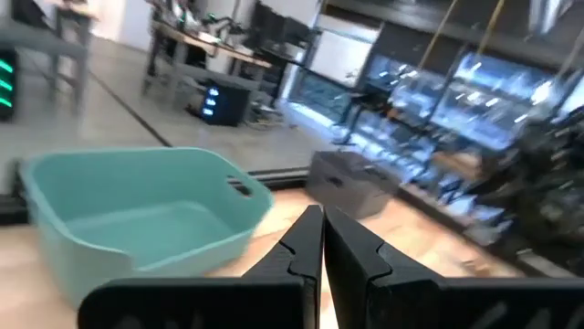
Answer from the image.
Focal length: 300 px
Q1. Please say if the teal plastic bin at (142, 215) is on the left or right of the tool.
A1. Left.

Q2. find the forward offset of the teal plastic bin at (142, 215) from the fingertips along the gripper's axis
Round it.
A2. 21 centimeters.

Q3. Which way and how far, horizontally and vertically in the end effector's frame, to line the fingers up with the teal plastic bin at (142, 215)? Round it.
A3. 19 centimeters to the left / 12 centimeters down.

